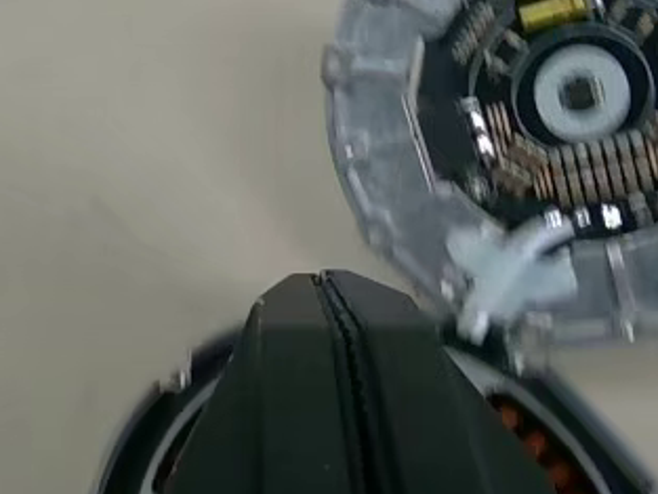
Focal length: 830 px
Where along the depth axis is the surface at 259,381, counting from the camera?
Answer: The camera is 7.1cm from the surface at 259,381.
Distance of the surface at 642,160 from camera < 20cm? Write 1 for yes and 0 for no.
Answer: 1
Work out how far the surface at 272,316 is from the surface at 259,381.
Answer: ~1.1cm
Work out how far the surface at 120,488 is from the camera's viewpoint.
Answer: 13.7cm from the camera.
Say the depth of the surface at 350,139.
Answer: 16.3cm, roughly.
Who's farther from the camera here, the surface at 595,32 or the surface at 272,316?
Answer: Probably the surface at 595,32.
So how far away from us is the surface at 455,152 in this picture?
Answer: Around 16.1cm.
